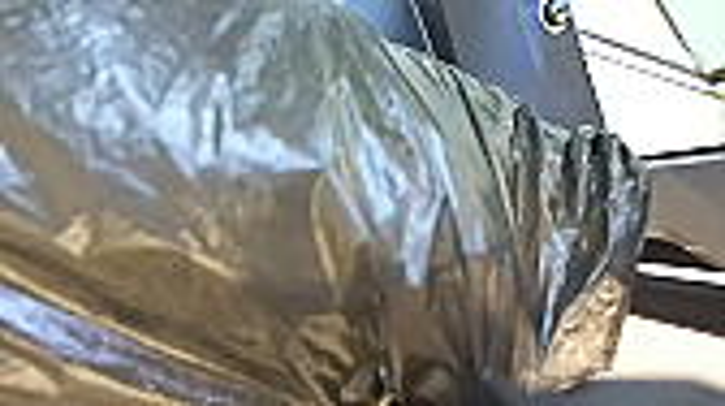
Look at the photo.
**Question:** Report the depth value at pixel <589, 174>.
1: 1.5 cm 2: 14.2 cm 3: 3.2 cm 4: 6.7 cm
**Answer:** 2

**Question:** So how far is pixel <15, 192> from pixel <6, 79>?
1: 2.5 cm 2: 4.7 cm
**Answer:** 1

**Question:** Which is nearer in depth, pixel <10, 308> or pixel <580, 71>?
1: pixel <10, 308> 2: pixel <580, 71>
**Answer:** 1

